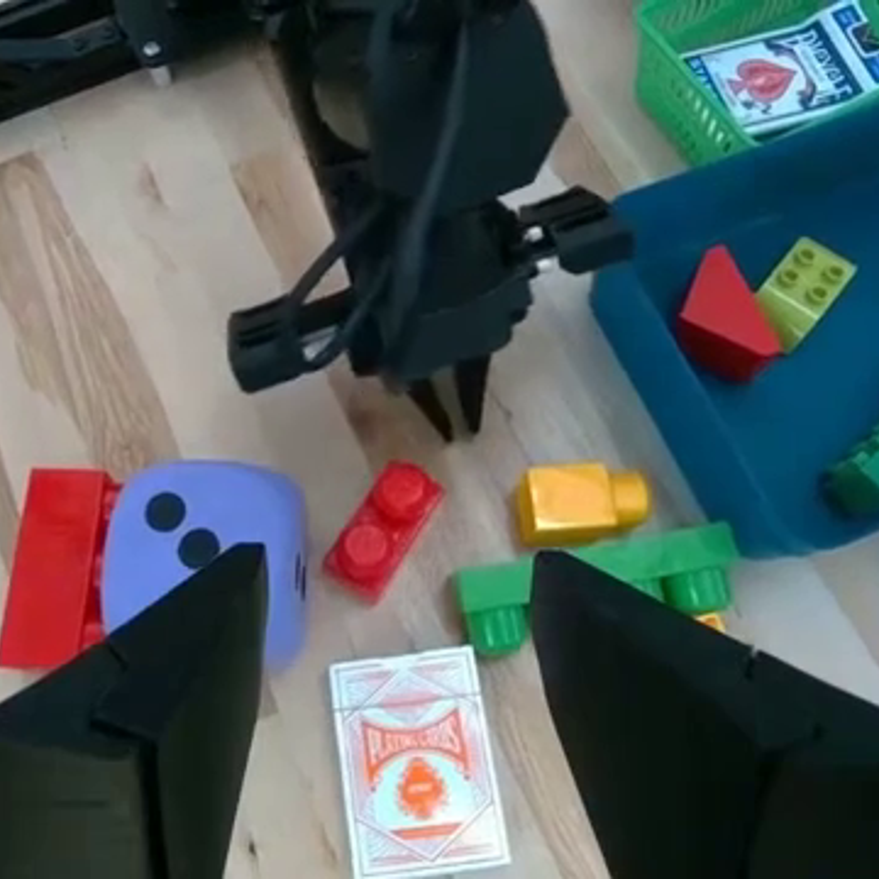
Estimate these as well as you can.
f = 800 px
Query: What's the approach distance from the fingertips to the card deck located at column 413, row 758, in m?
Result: 0.179 m
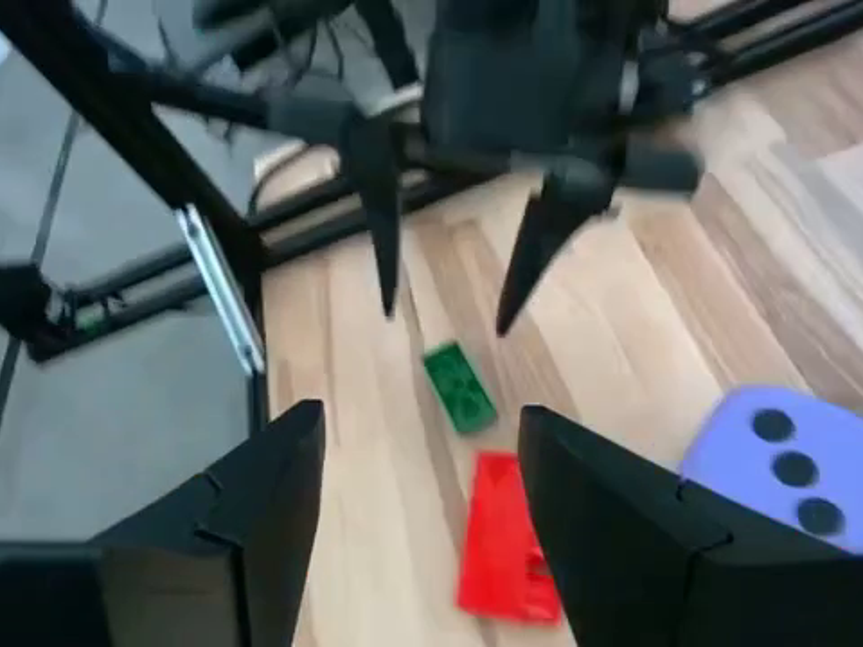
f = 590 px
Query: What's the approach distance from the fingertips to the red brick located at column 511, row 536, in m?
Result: 0.179 m
